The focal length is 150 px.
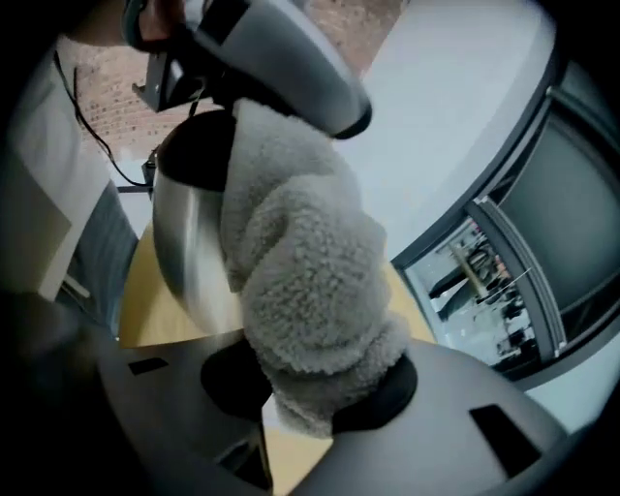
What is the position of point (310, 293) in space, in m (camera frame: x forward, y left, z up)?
(0.058, 0.000, -0.018)

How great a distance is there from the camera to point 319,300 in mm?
57

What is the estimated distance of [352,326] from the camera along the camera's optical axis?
0.056 meters

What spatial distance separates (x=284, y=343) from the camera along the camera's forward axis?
59 millimetres

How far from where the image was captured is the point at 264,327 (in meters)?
0.061

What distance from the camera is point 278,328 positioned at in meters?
0.059

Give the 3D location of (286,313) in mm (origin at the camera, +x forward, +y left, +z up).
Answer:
(59, 11, -28)

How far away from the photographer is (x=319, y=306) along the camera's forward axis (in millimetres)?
57

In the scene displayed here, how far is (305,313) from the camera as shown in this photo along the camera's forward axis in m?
0.058

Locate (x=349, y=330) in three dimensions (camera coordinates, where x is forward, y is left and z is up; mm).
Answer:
(56, -16, -35)

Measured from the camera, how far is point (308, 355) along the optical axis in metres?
0.057

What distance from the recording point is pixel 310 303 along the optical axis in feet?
0.189
